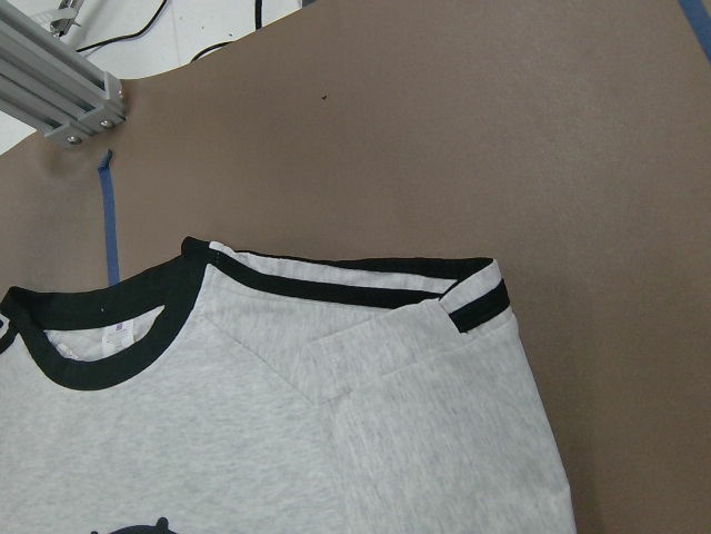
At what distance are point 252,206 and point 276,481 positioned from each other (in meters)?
0.174

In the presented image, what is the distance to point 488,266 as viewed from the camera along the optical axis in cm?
25.3

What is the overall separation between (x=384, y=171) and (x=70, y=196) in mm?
260

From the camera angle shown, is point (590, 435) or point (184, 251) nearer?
point (590, 435)

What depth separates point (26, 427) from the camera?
0.367 metres

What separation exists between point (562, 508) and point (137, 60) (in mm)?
593

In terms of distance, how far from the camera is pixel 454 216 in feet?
0.983

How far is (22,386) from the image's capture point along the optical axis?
376mm

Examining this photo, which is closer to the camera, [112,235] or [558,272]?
[558,272]

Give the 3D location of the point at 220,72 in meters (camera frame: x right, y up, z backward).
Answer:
(-0.102, 0.144, -0.385)

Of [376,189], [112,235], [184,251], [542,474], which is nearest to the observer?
[542,474]

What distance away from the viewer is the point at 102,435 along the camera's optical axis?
0.343 meters

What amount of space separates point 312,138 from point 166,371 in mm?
182

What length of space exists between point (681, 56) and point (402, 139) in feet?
0.518

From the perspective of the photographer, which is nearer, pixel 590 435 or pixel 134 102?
pixel 590 435

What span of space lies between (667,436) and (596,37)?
21.9 centimetres

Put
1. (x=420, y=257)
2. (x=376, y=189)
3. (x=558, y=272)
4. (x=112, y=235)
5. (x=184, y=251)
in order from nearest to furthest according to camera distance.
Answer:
(x=558, y=272) < (x=420, y=257) < (x=376, y=189) < (x=184, y=251) < (x=112, y=235)

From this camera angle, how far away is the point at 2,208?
432 millimetres

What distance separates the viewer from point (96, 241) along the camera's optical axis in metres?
0.388

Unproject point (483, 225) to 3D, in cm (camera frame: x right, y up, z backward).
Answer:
(7.2, 2.3, -29.2)

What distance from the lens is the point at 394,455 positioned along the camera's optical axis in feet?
0.909

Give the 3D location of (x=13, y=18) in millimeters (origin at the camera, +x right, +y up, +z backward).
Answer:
(-213, 153, -316)

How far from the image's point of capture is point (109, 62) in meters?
0.594
